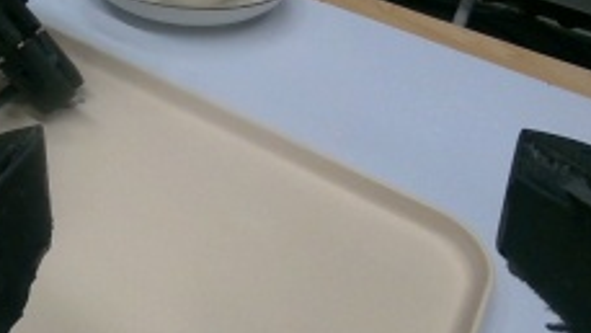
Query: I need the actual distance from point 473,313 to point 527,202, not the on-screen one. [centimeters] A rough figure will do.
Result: approximately 19 cm
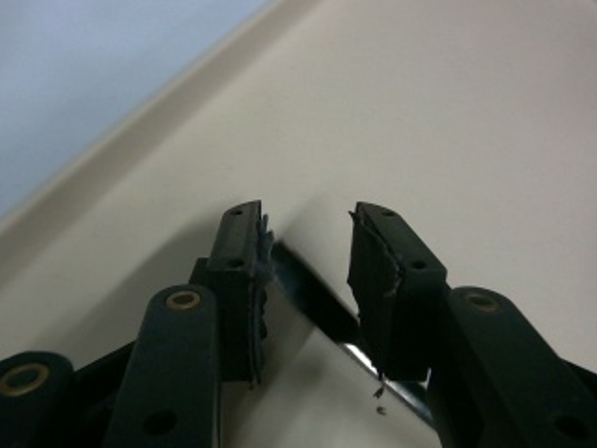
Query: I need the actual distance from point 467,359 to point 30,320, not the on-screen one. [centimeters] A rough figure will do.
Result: approximately 9 cm
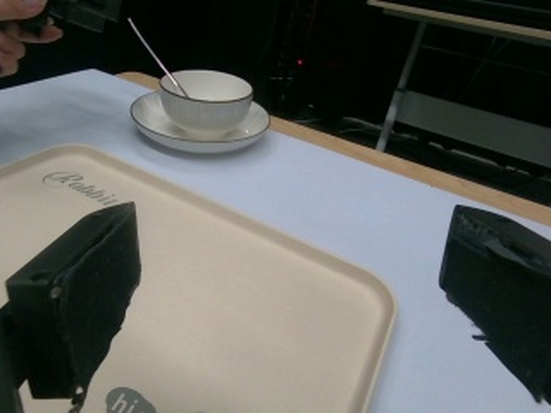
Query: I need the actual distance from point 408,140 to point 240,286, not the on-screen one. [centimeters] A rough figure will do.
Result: approximately 201 cm
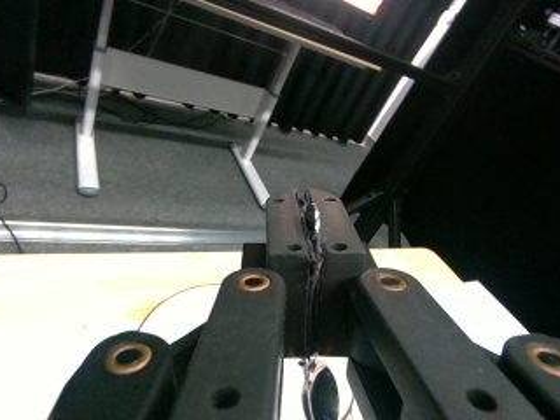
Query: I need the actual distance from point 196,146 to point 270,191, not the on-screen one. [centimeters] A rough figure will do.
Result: approximately 44 cm
